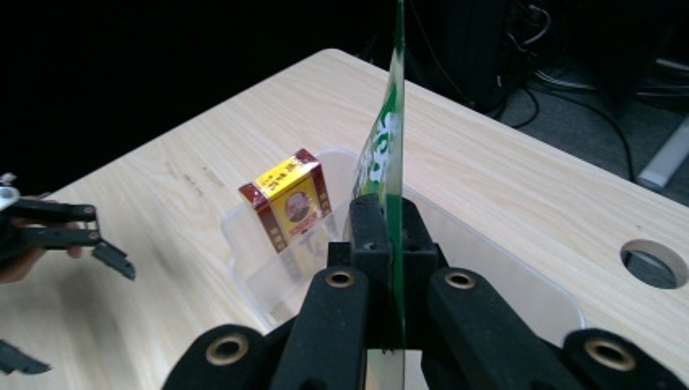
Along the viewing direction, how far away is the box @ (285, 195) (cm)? 25.4 cm
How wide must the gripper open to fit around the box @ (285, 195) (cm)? 5.7 cm
